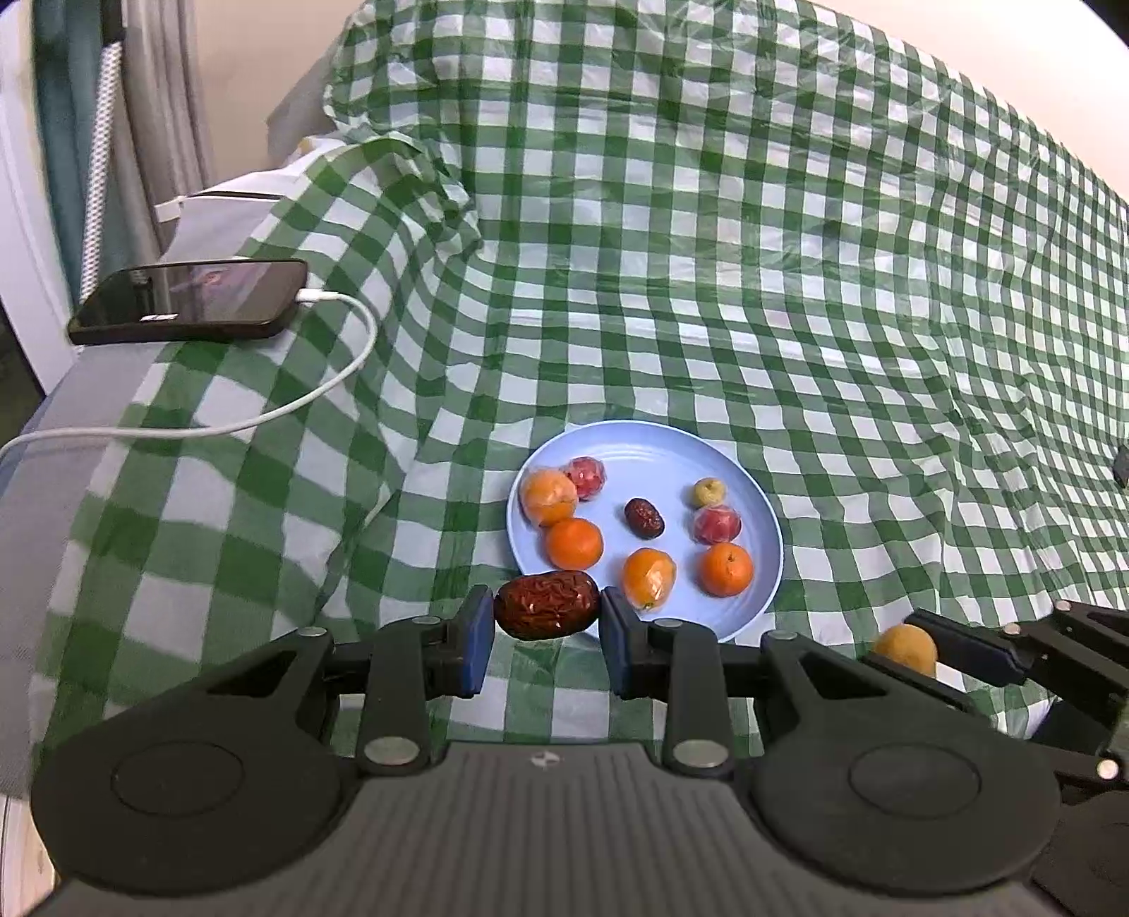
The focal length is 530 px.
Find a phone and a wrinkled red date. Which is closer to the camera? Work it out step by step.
Phone: pixel (190, 300), depth ~ 24.4 cm
Wrinkled red date: pixel (542, 606), depth ~ 13.0 cm
Compare the depths: 13.0 < 24.4
Closer: wrinkled red date
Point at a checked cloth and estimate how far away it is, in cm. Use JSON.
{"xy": [754, 227], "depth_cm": 56.9}
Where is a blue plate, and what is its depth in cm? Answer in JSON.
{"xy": [656, 463], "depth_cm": 41.7}
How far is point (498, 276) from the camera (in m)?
0.581
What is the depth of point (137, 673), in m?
0.134
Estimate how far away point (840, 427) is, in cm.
48.1
